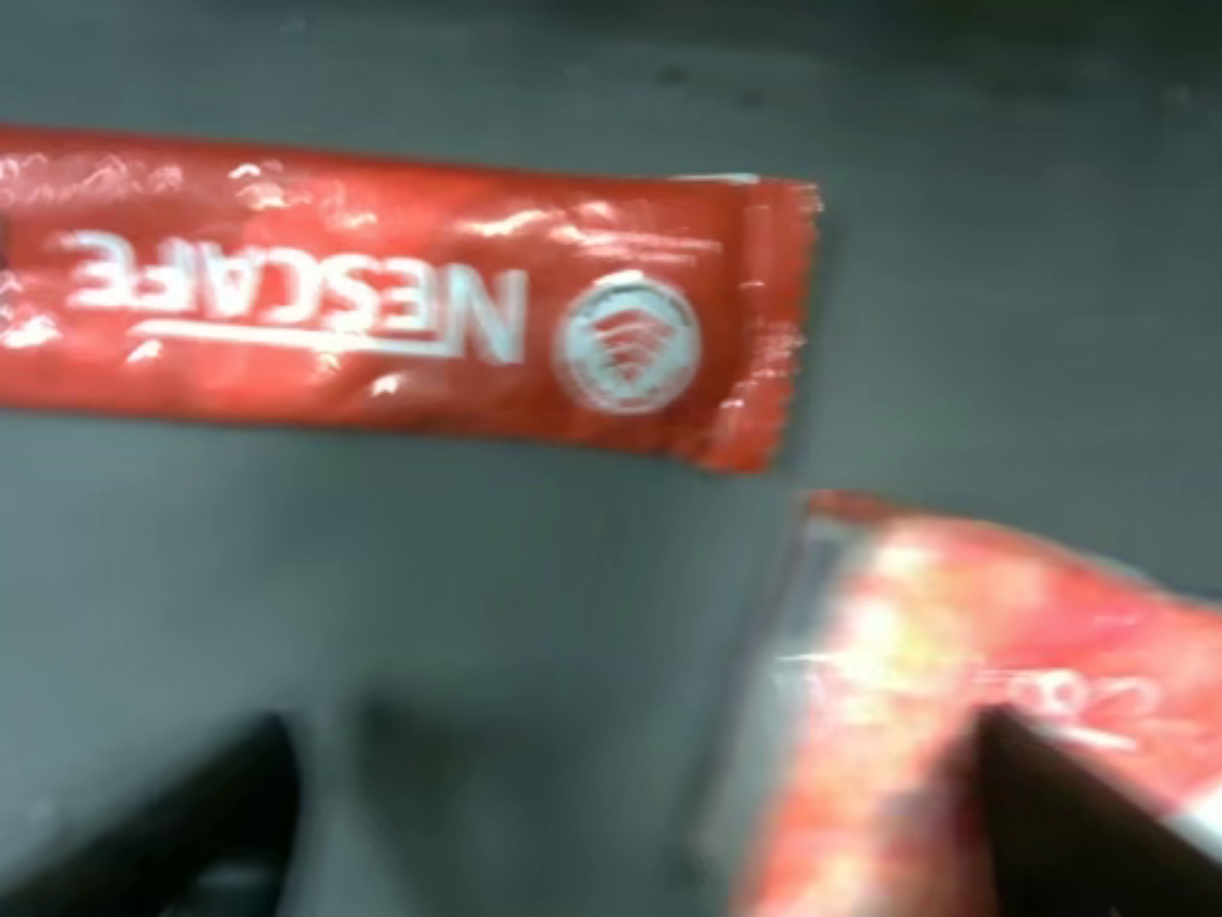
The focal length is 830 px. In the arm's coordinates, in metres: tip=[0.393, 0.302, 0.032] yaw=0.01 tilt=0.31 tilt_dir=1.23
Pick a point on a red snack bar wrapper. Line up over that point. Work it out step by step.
Red snack bar wrapper: at (82, 271)
Where the gripper would land: (627, 690)
Offset right in the image ~ -0.060 m
Offset up in the image ~ 0.055 m
Image right, in the arm's axes = (cos(yaw), sin(yaw)) = (cos(0.01), sin(0.01)) = (1.000, 0.010)
Image up, in the arm's axes = (-sin(yaw), cos(yaw)) = (-0.010, 1.000)
Move = offset right * image right + offset up * image up = -0.060 * (1.000, 0.010) + 0.055 * (-0.010, 1.000) = (-0.061, 0.054) m
Goal = tip + move = (0.393, 0.302) + (-0.061, 0.054) = (0.332, 0.356) m
Length of the move = sqrt((-0.061)**2 + 0.054**2) = 0.081 m
Lined up to begin with (within 0.02 m)? 0.081 >= 0.02, so no
